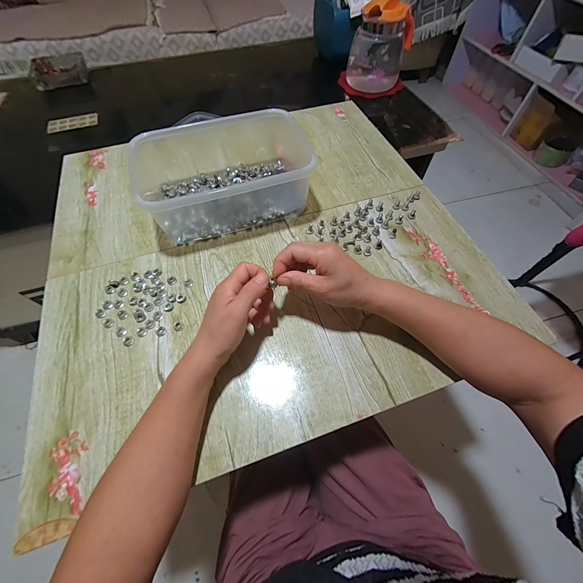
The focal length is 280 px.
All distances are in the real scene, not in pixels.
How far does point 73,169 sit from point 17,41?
1.17m

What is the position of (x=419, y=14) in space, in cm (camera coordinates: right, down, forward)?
(62.2, -134.5, 133.3)

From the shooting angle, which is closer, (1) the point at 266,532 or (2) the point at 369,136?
(1) the point at 266,532

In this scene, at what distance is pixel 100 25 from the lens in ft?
3.74

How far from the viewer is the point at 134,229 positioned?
0.43 m

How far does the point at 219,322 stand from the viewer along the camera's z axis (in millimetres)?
275

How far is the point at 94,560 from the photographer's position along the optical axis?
20.4 centimetres

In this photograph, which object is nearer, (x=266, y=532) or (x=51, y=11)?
(x=266, y=532)

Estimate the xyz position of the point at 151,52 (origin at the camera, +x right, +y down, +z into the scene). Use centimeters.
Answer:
(-60.4, -103.5, 120.3)

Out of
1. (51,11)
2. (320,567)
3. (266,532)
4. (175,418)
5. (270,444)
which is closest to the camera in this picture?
(175,418)

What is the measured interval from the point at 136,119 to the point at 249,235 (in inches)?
80.23

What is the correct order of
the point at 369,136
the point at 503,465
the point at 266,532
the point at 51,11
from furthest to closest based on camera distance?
1. the point at 51,11
2. the point at 503,465
3. the point at 369,136
4. the point at 266,532

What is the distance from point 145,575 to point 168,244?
358mm

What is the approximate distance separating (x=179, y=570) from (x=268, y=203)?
0.80 m

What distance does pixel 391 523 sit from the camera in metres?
0.35

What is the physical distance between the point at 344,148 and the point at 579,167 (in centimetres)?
146.4

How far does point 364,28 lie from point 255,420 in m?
0.94

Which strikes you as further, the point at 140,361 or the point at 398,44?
the point at 398,44

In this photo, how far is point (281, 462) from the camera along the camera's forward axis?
0.42m

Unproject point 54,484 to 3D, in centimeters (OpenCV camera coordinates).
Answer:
(-22.7, 18.4, 27.0)

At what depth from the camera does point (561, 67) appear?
1.11 meters

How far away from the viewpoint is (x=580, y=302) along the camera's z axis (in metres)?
1.08

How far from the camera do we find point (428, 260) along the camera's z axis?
39.6 centimetres
